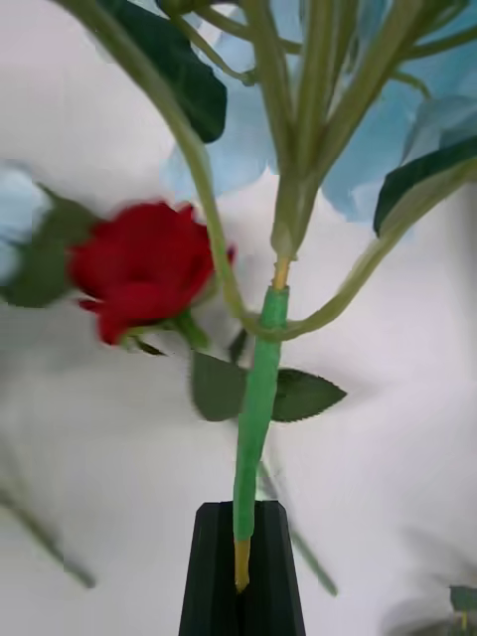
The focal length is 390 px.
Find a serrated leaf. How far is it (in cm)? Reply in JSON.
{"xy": [72, 224], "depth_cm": 24.1}
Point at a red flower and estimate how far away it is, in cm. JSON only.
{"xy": [143, 263], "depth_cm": 19.4}
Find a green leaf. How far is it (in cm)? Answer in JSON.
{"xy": [295, 394], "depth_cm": 21.7}
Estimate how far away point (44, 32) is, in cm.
23.1
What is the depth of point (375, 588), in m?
0.293
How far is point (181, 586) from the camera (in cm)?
31.7
